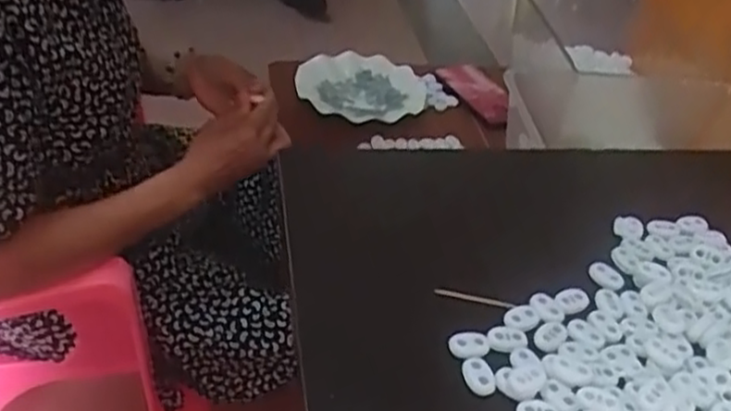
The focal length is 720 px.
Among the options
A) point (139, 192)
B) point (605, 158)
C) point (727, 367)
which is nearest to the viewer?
point (727, 367)

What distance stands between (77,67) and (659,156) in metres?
0.599

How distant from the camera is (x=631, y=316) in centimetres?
42.9

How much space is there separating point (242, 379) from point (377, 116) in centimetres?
40.4

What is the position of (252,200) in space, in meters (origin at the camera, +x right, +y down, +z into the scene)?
(-0.188, -0.008, 1.190)

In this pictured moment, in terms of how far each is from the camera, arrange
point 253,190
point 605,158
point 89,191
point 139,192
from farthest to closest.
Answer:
point 253,190
point 89,191
point 139,192
point 605,158

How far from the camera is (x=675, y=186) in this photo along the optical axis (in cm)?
62.3

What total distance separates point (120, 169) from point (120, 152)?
1.08 inches

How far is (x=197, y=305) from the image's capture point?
2.870 feet

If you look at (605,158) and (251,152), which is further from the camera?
(251,152)

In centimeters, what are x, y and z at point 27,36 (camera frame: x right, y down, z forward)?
(-33.9, -16.9, 71.8)

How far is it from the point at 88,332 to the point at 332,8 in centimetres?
196.0

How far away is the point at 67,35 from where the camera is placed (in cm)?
78.0

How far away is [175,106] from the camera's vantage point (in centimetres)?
105.8

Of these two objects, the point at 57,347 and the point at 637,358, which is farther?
the point at 57,347

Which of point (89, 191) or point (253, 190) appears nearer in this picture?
point (89, 191)

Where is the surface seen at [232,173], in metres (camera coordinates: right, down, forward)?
(-0.147, -0.035, 0.793)

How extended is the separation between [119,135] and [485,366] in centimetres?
63.2

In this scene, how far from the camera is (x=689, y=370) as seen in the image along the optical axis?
1.293ft

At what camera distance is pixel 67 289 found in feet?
2.434

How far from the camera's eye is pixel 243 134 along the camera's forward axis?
2.798 feet

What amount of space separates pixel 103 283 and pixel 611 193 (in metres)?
0.514

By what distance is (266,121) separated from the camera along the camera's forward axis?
2.728 feet
